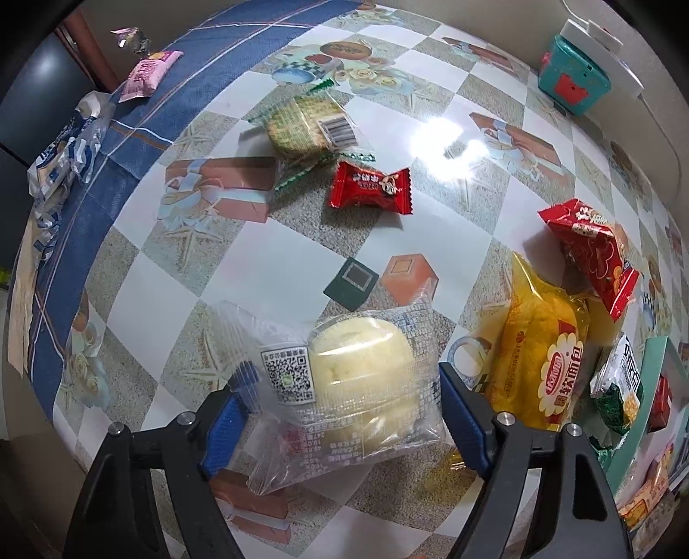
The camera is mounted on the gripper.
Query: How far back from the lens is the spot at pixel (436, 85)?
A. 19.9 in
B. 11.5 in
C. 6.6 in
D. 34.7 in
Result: C
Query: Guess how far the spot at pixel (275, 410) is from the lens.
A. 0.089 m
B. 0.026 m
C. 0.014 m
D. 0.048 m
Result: A
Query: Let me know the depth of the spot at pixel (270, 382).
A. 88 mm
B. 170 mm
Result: A
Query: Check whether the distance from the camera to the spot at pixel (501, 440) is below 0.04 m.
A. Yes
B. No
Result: B
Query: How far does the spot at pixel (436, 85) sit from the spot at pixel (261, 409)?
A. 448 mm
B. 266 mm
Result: B
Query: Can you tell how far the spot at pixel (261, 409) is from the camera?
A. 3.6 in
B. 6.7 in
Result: A
